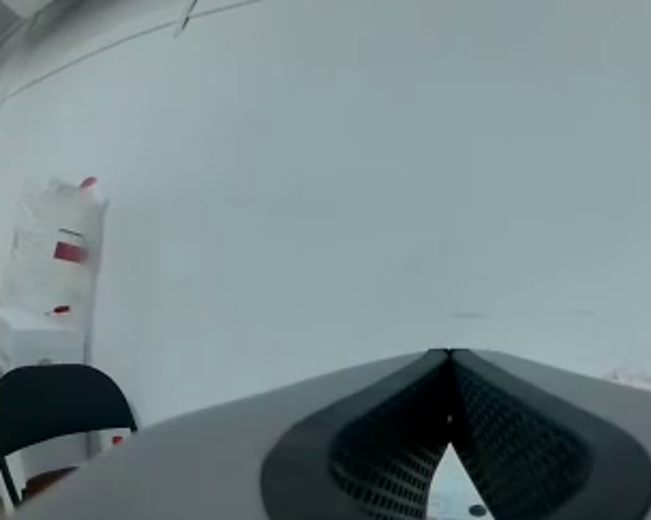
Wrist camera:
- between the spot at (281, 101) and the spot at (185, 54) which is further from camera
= spot at (185, 54)
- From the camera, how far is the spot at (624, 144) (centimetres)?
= 52
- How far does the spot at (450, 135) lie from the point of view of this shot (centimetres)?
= 71
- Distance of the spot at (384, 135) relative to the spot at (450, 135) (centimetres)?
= 17
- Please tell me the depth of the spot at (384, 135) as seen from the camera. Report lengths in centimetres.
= 78
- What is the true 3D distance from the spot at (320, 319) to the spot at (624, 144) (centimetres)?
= 87
